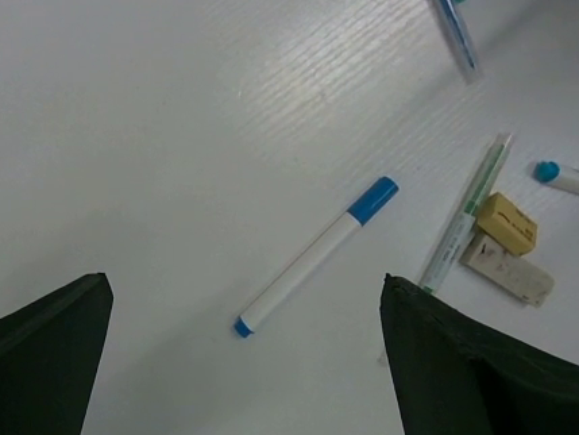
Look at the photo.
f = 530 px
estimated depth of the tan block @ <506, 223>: 0.300 meters
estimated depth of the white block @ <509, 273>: 0.313 meters
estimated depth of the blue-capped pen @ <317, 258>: 0.304 meters
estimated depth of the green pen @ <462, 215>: 0.314 meters
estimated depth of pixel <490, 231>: 0.305 meters
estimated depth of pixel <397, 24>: 0.300 meters
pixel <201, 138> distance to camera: 0.291 meters
